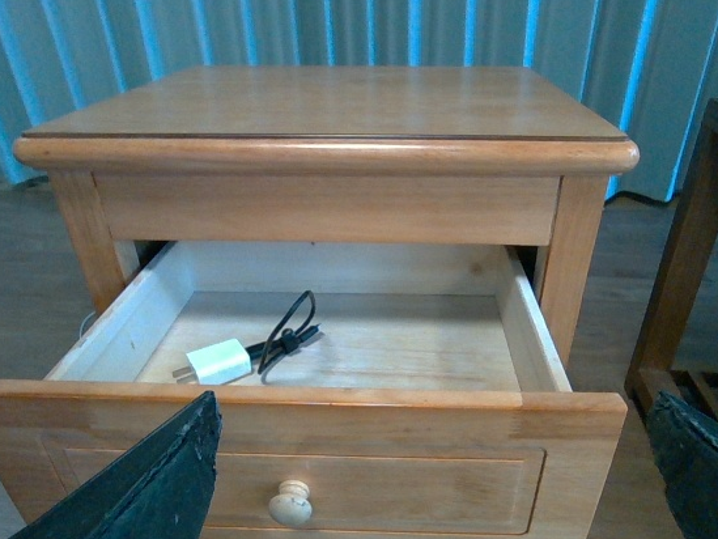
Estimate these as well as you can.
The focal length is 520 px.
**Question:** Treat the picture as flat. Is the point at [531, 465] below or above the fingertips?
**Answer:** Below

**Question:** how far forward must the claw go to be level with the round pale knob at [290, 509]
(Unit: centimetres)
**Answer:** Approximately 11.8 cm

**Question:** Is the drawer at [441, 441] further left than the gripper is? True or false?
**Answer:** False

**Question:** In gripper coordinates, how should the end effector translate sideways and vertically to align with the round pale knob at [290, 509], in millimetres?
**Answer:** Left 61 mm / down 189 mm

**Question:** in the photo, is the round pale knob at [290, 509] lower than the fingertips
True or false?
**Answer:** True

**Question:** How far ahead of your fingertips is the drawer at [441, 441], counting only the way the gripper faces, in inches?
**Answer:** Approximately 5.3 in

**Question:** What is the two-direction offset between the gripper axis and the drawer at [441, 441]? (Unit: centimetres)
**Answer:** Right 2.5 cm / down 15.2 cm

